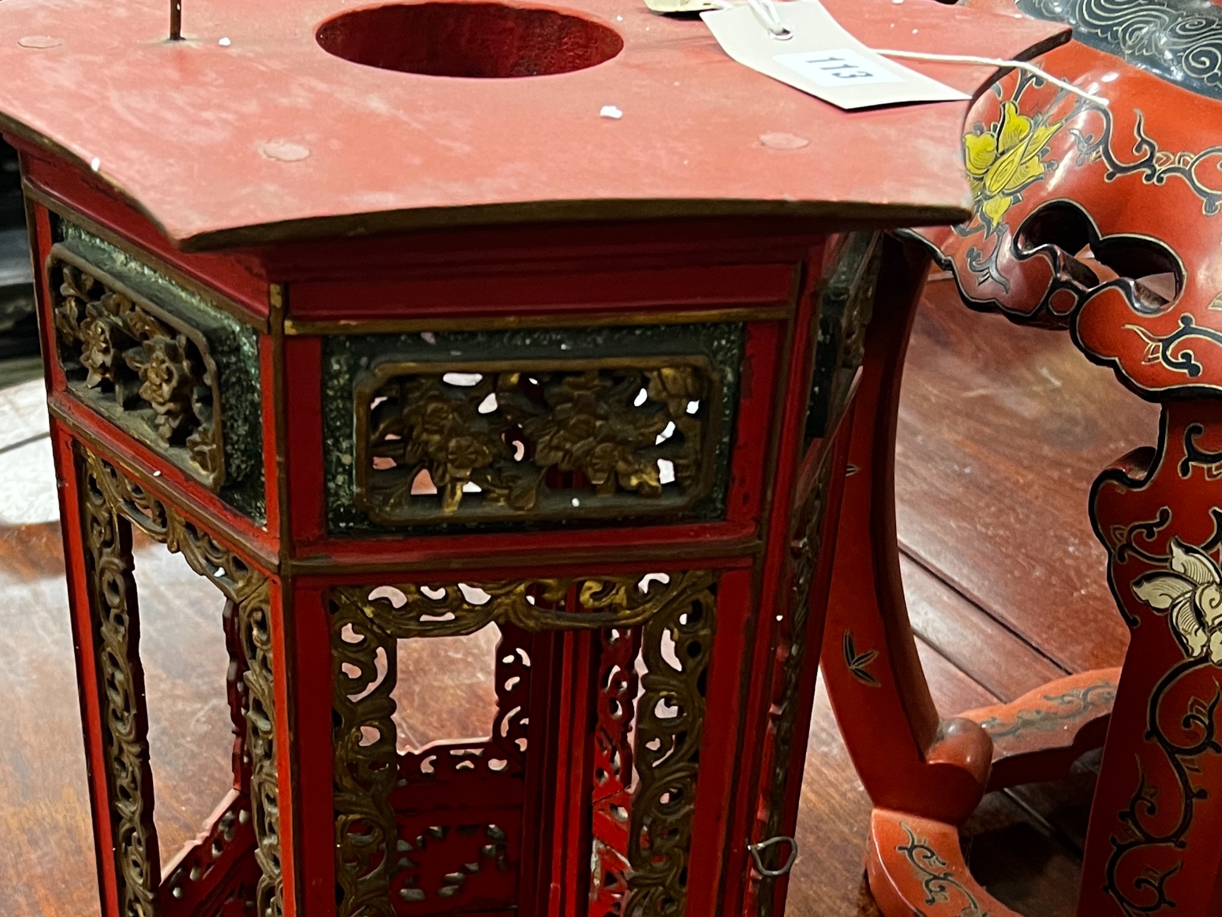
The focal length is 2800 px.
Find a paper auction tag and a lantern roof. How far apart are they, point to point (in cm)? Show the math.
Paper auction tag: at (820, 58), depth ≈ 76.4 cm
Lantern roof: at (420, 129), depth ≈ 70.7 cm
Gap in the image plane ≈ 11.4 cm
Depth gap = 76.4 - 70.7 = 5.7 cm
Total distance = √(gap in the image plane² + depth gap²) = √(11.4² + 5.7²) = 12.7 cm
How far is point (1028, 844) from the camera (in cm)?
113.6
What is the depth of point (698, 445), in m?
0.72
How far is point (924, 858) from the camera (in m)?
1.06
